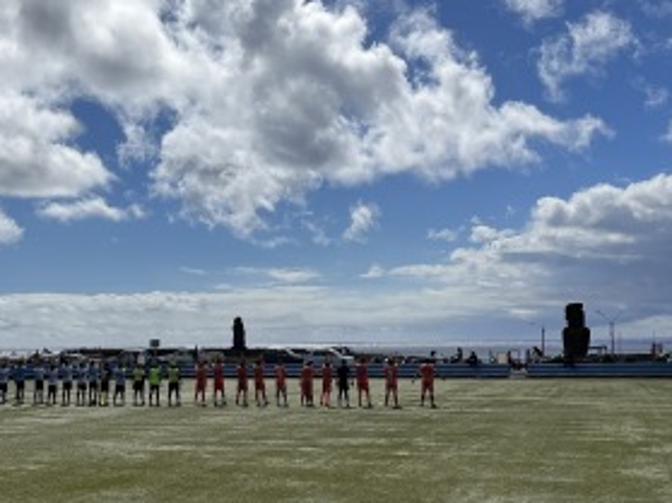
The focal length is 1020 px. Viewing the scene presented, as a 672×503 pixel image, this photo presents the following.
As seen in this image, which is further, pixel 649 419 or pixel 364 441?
pixel 649 419

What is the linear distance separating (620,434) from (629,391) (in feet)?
66.0

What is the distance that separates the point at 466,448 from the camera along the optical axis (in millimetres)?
20682

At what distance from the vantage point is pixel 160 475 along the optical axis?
652 inches

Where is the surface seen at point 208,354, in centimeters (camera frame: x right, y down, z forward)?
(-881, 717, 6946)

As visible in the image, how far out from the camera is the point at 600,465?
18159 mm

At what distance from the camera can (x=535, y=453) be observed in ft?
64.8

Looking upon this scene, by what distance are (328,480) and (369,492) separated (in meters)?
1.39

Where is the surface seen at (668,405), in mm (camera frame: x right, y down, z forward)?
(10345, 4917, 33479)

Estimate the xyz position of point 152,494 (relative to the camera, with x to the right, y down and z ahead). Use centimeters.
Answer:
(-268, 358, 1460)

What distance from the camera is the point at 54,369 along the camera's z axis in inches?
1406

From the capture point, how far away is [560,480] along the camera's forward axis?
16.4 meters

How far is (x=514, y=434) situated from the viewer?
23.5 m

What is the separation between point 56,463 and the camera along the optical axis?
18.0 meters

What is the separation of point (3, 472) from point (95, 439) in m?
5.62

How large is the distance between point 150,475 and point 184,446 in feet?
14.7

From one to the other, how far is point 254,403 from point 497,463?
18211 millimetres

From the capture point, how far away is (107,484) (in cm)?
1544

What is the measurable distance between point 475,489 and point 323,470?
311 centimetres
